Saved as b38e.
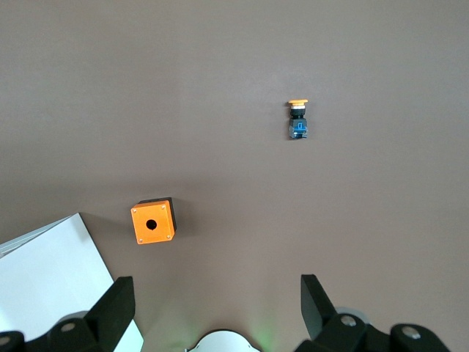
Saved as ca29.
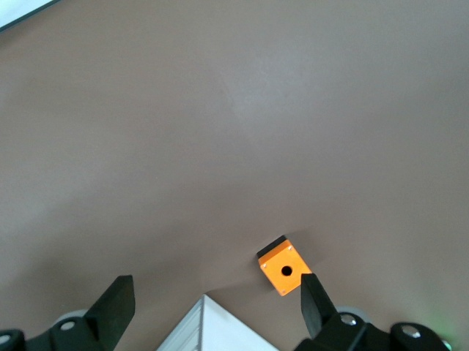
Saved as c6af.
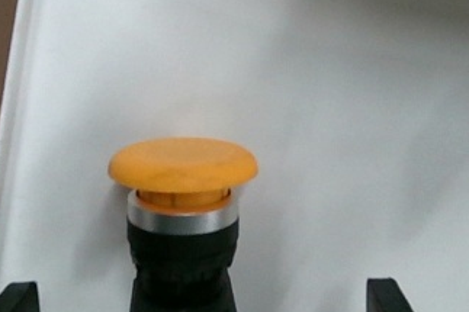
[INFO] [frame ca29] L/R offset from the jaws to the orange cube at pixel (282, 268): 10.3 cm to the right.
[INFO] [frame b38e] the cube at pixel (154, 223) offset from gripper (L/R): 15.4 cm to the left.
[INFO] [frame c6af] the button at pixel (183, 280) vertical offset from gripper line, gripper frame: 1.3 cm up.
